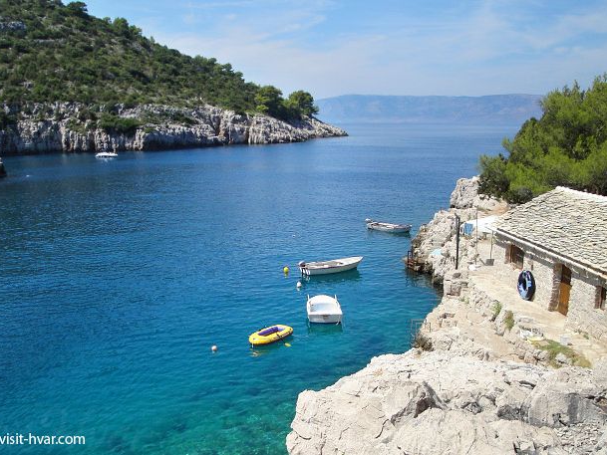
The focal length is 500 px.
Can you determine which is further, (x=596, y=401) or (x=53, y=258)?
(x=53, y=258)

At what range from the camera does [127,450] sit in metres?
21.8

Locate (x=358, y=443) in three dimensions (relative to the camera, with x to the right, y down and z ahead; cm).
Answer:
(164, 650, 1515)

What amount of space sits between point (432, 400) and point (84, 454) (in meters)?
15.4

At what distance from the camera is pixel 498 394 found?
16238mm

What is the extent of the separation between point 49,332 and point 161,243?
69.2ft

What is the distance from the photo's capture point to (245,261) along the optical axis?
47270 mm

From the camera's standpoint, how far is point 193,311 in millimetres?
36249

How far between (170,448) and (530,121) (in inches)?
1796

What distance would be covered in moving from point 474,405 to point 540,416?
2.03m

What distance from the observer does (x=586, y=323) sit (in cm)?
2234

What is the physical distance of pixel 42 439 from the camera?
74.2ft

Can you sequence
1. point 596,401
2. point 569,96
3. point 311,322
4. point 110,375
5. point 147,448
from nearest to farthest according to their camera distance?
point 596,401, point 147,448, point 110,375, point 311,322, point 569,96

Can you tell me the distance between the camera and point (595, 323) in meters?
21.9

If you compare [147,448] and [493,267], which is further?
[493,267]

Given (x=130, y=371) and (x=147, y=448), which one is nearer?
(x=147, y=448)

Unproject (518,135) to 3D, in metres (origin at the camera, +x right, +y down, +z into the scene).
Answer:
(21.45, -9.13, 50.40)

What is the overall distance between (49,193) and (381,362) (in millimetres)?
71629

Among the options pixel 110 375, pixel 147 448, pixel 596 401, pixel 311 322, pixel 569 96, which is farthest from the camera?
pixel 569 96

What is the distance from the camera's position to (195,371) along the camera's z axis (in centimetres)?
2822

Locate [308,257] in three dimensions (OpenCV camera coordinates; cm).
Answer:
(47, 289, 4857)

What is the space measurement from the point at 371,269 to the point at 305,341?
15.6 m

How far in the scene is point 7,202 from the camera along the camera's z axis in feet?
236
